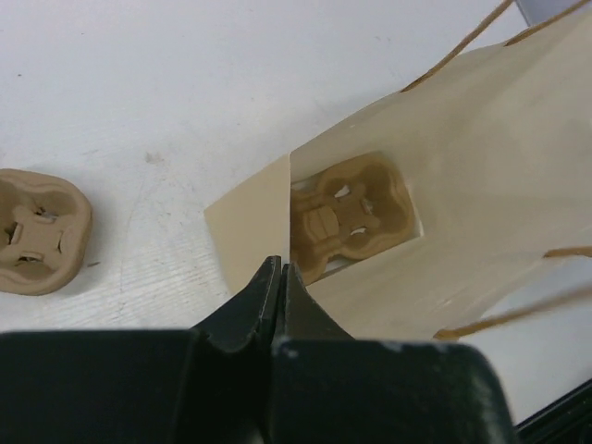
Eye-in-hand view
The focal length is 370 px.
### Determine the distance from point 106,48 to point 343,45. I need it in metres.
0.299m

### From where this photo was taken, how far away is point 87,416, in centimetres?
2.9cm

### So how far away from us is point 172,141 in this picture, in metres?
0.415m

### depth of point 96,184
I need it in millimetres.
387mm

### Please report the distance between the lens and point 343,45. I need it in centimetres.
49.4cm

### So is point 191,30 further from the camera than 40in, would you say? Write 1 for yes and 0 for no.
0

